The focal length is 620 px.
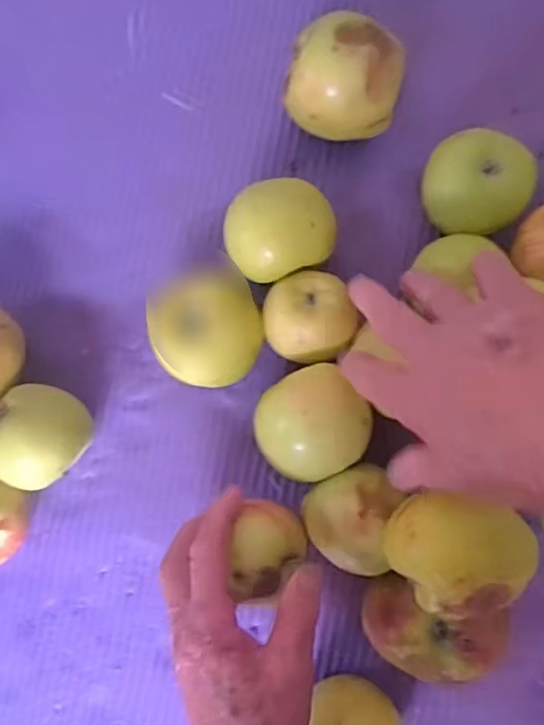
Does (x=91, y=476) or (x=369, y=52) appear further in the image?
(x=91, y=476)

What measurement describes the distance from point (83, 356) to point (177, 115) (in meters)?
0.17

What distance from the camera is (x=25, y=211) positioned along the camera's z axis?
0.42 m

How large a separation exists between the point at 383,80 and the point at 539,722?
0.39 metres

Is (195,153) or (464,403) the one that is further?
(195,153)

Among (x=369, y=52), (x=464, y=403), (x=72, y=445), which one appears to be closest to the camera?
(x=464, y=403)

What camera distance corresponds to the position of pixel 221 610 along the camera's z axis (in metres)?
0.30

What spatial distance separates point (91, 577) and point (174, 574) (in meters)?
0.10

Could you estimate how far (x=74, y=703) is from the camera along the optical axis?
404 millimetres

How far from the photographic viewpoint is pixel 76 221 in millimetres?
422

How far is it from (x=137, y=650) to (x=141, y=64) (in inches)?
15.39

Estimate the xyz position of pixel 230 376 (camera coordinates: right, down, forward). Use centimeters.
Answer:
(-2.5, 0.9, 37.5)

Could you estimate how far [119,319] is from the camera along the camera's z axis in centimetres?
41.4

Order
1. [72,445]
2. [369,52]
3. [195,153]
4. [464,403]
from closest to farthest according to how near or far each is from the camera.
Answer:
[464,403] < [369,52] < [72,445] < [195,153]

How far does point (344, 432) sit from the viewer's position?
34.4cm

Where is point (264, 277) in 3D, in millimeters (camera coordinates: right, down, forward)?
(-5, -49, 359)

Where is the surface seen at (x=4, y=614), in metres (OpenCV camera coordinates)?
(-0.180, 0.170, 0.413)

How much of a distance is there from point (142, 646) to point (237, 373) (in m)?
0.19

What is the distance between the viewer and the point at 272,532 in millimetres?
340

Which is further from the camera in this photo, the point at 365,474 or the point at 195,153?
the point at 195,153

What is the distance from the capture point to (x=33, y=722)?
1.330 ft

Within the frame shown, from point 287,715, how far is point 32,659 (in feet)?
0.69

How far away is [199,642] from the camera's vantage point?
0.965 feet
